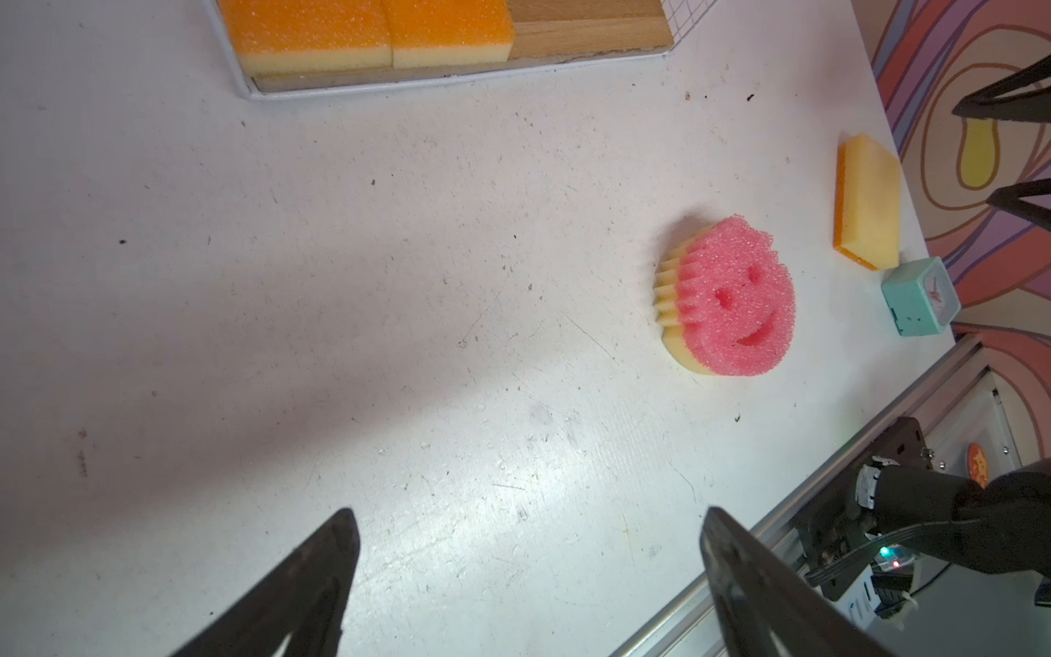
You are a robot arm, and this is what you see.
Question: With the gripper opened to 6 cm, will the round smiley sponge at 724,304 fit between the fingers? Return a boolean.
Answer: False

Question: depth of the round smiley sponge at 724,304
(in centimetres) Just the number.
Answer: 25.8

